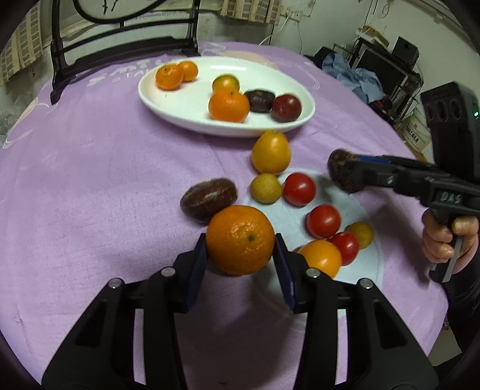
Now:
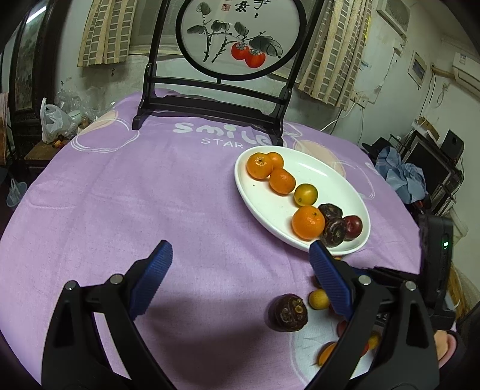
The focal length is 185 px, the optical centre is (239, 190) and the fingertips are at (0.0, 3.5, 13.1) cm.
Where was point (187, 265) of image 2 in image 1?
[95, 190]
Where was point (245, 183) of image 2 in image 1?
[153, 94]
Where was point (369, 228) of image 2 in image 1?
[314, 108]
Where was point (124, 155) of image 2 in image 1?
[42, 125]
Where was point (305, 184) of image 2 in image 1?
[222, 76]
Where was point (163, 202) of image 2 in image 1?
[76, 142]
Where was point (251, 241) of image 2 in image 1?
[165, 144]
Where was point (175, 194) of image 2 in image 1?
[87, 130]
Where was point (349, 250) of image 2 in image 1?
[287, 124]
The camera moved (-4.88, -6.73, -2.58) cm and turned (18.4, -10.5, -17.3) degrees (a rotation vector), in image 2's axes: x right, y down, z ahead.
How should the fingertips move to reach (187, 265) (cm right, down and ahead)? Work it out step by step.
In image 1: (95, 190)
Lens distortion: too large to triangulate
Depth ≈ 17.4 cm
Right of the camera ≈ -5.5 cm
Down from the camera ≈ 7.7 cm
Offset = (right, down, depth) − fingertips = (-5.5, 7.7, 17.4) − (0.0, 3.5, 13.1) = (-5.5, 4.2, 4.3) cm
Would closing now pinch that exact spot? no
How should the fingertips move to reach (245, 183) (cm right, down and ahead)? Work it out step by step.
In image 1: (153, 94)
Lens distortion: too large to triangulate
Depth ≈ 28.4 cm
Right of the camera = (x − centre x) × depth ÷ focal length = (245 − 239) × 28.4 ÷ 185 = 0.9 cm
Down from the camera = (y − centre y) × depth ÷ focal length = (183 − 190) × 28.4 ÷ 185 = -1.1 cm
Offset = (right, down, depth) − fingertips = (0.9, -1.1, 28.4) − (0.0, 3.5, 13.1) = (0.9, -4.6, 15.3) cm
Would closing now pinch that exact spot? no
